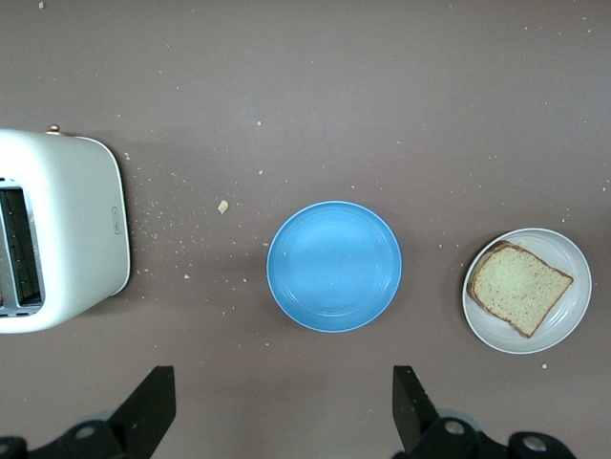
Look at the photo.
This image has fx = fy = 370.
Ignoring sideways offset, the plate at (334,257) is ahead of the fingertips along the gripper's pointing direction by 40 cm.
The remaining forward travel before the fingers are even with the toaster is 24 cm.
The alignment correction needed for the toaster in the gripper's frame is 26 cm to the left and 3 cm up.
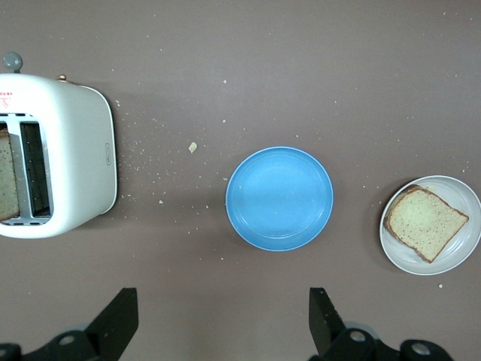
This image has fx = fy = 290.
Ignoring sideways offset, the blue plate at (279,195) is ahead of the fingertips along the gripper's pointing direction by 39 cm.
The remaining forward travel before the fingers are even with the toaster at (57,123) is 22 cm.
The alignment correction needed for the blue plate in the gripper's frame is 8 cm to the right and 1 cm up.
